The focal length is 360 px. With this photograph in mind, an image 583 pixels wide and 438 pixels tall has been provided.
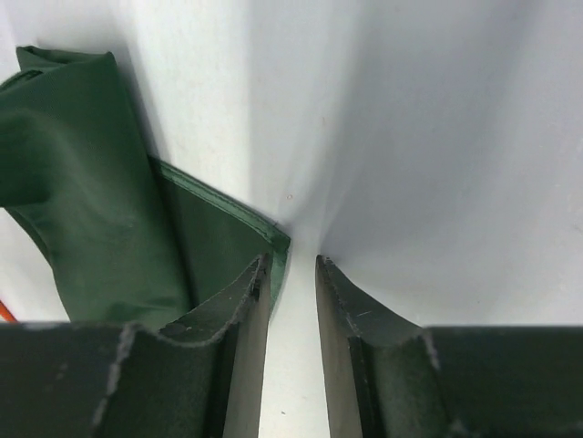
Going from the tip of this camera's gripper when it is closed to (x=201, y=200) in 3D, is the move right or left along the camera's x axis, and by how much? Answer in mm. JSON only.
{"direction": "left", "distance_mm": 42}

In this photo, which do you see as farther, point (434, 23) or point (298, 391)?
point (298, 391)

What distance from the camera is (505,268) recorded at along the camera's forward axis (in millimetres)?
113

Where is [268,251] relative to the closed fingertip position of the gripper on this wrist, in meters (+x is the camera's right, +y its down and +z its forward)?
(-0.011, -0.004, 0.008)

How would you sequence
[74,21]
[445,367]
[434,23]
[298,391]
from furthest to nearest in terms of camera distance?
[298,391]
[74,21]
[434,23]
[445,367]

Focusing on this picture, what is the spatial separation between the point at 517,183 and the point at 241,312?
0.084m

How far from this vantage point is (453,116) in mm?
100

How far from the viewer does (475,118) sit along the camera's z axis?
9.8cm

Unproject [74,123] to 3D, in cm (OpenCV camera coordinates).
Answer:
(-8.9, -3.9, 14.1)

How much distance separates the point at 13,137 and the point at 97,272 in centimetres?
7.8

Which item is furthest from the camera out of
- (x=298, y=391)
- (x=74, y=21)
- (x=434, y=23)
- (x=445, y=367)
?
(x=298, y=391)

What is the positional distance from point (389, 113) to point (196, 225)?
10.8 centimetres

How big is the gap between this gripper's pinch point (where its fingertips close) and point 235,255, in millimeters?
35

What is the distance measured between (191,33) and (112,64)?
0.132 feet

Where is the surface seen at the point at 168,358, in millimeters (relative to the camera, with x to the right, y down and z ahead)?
(-15, 16, 42)

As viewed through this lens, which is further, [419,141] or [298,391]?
[298,391]

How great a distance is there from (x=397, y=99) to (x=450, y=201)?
36 mm

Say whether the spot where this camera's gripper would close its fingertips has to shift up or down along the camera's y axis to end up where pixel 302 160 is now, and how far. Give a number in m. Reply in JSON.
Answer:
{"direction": "up", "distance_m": 0.039}

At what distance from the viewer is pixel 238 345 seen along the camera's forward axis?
2.68 inches

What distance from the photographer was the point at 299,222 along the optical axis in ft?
0.470

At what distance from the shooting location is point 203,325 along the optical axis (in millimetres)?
77

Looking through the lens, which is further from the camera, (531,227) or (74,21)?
(74,21)

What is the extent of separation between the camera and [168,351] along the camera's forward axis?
42mm

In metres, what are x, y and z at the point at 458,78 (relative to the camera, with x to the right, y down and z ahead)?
(0.044, -0.039, 0.095)

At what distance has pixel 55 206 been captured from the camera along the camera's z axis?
0.172 m

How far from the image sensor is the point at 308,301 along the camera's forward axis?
16.1 centimetres

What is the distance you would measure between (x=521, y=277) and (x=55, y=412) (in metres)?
0.123
